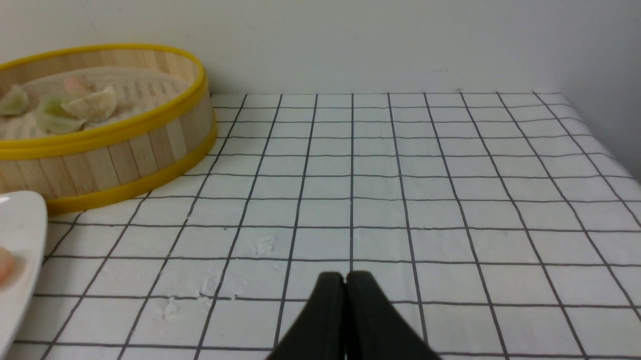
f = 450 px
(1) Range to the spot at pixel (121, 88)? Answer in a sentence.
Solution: The spot at pixel (121, 88) lies at roughly 512 mm from the camera.
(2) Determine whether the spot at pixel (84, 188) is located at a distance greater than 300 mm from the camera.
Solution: yes
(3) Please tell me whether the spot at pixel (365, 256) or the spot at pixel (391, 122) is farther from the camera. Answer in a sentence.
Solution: Of the pair the spot at pixel (365, 256) and the spot at pixel (391, 122), the one farther out is the spot at pixel (391, 122).
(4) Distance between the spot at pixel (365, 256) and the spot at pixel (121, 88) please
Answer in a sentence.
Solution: The actual distance between the spot at pixel (365, 256) and the spot at pixel (121, 88) is close to 351 mm.
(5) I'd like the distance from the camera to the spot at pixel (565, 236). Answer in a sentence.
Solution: The photo places the spot at pixel (565, 236) at a depth of 358 mm.
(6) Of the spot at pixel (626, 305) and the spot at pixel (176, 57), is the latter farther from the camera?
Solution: yes
